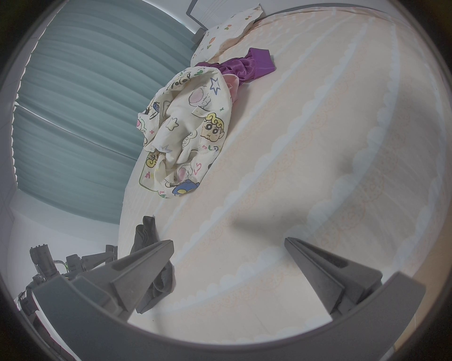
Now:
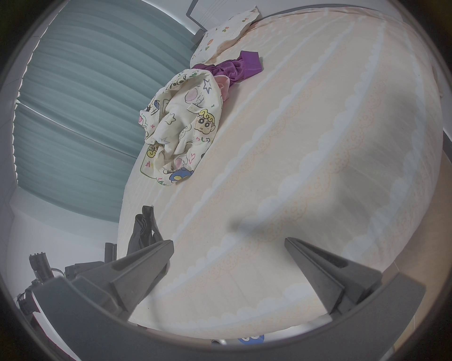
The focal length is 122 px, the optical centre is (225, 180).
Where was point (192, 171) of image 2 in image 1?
[198, 183]
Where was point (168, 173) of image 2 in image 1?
[171, 187]
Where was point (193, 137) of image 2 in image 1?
[199, 145]
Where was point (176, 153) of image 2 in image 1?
[179, 162]
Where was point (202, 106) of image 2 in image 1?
[209, 110]
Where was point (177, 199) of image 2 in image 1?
[181, 214]
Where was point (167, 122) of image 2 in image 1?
[168, 128]
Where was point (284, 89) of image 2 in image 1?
[306, 93]
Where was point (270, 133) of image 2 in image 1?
[294, 146]
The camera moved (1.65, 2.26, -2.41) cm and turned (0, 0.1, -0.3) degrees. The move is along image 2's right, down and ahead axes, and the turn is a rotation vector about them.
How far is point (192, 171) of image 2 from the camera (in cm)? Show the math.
In image 1: (198, 183)
Lens distortion: small
With the camera's turn undone = (198, 183) rotated by (0, -0.1, 0.3) degrees = (198, 183)
Shift in y = 183 - 171 = 12 px
Pixels from centre = 183 - 180 = 3 px
Depth = (focal length * move down - pixels from centre * move ahead) / shift = (122 * 2.26 - 3 * (-2.41)) / 12 = (275.72 - (-7.23)) / 12 = 282.95 / 12 = 23.6 cm
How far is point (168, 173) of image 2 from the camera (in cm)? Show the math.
In image 1: (171, 187)
Lens distortion: small
With the camera's turn undone = (171, 187) rotated by (0, -0.1, 0.3) degrees = (171, 187)
Shift in y = 187 - 173 = 14 px
Pixels from centre = 187 - 180 = 7 px
Depth = (focal length * move down - pixels from centre * move ahead) / shift = (122 * 2.26 - 7 * (-2.41)) / 14 = (275.72 - (-16.87)) / 14 = 292.59 / 14 = 20.9 cm
